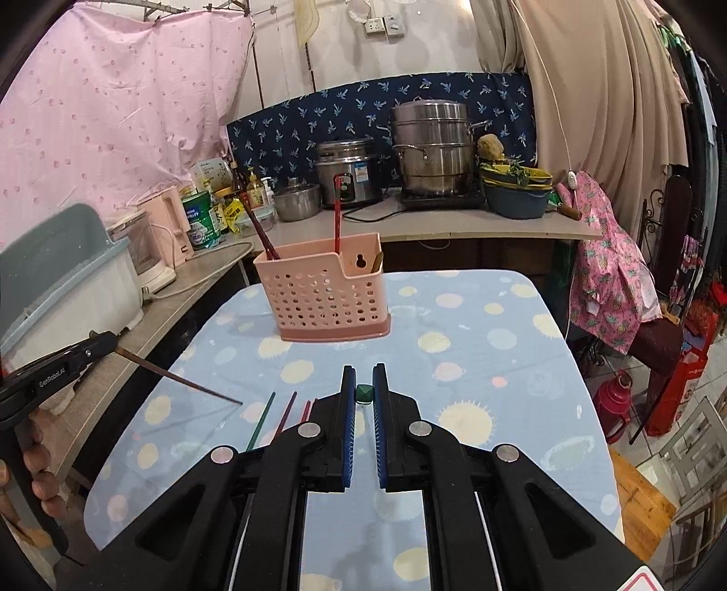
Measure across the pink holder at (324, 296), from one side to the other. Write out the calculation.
Actual size ≈ 16.0 cm
Opposite edges: (315, 240), (329, 341)
Size in the image = √((329 - 315)² + (341 - 240)²) = 102 px
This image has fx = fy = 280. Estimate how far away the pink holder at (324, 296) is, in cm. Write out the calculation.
Distance = focal length · actual size / size in the image = 280 · 16.0 / 102 = 43.9 cm
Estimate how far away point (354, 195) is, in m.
0.969
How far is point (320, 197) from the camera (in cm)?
102.8
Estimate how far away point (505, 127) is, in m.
0.892
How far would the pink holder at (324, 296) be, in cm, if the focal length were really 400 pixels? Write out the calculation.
Distance = focal length · actual size / size in the image = 400 · 16.0 / 102 = 62.7 cm
